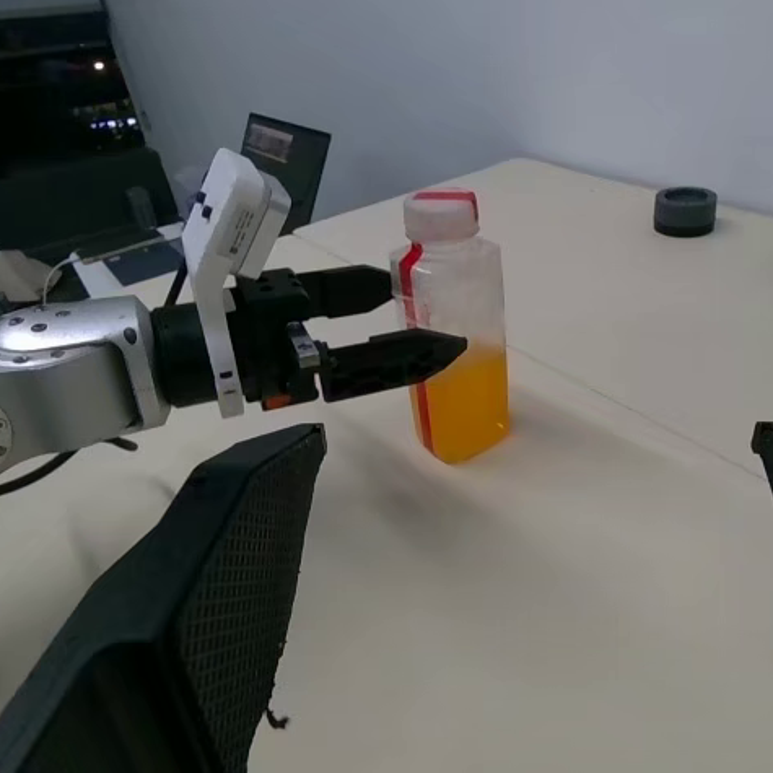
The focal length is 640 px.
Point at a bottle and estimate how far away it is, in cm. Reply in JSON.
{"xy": [448, 288], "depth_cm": 33.2}
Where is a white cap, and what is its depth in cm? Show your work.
Pixel: (438, 215)
Edges: (406, 219), (477, 211)
Size in pixels = sqrt((477 - 406)^2 + (219 - 211)^2) = 71 px
Real size: about 3.6 cm
Depth = focal length * real size / size in pixels = 640 * 3.6 / 71 = 32.5 cm
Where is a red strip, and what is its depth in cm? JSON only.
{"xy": [415, 251], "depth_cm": 32.9}
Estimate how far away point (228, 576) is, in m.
0.066
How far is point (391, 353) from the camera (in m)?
0.311
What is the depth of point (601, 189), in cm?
79.0
